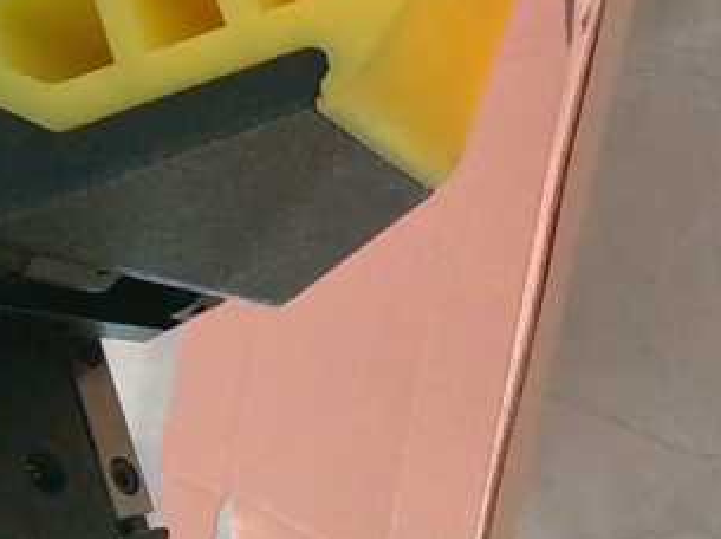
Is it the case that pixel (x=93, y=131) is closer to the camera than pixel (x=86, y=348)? Yes
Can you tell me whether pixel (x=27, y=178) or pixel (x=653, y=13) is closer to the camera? Pixel (x=27, y=178)
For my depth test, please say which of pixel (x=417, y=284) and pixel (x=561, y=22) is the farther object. Pixel (x=417, y=284)
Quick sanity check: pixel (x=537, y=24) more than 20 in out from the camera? No
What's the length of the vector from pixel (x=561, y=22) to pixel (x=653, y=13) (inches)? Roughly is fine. 1 in
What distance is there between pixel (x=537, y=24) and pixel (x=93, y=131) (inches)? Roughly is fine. 7 in
